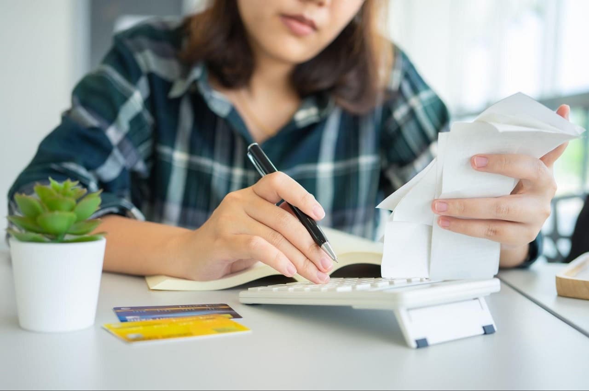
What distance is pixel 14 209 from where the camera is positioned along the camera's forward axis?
0.88 m

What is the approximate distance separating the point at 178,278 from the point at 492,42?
10.9 ft

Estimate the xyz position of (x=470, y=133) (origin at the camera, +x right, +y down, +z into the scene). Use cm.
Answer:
(18, -6, 58)

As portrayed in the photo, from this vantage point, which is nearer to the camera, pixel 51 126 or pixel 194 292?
pixel 194 292

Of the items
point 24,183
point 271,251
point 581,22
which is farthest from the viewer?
point 581,22

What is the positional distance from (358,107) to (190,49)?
39 centimetres

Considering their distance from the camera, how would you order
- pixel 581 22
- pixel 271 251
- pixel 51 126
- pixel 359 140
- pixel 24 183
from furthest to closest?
pixel 51 126, pixel 581 22, pixel 359 140, pixel 24 183, pixel 271 251

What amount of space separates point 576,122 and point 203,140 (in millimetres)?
2324

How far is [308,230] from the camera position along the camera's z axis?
0.65m

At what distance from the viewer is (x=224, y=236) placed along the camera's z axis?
679mm

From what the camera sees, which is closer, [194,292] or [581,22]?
[194,292]

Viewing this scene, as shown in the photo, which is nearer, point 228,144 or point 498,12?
point 228,144

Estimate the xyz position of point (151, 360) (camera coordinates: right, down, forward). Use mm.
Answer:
(-108, 125, 432)

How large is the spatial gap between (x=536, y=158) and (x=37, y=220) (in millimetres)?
515

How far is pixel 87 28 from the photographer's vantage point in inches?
150

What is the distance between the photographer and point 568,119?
0.64 m

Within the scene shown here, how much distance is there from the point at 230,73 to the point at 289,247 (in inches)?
26.7

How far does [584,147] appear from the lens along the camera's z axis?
110 inches

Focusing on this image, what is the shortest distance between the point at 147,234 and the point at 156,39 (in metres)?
0.60

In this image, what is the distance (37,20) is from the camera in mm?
3436

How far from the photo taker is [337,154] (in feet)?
4.27

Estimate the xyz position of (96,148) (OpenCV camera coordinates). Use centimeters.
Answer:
(-35, -8, 102)

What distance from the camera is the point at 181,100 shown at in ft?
3.96
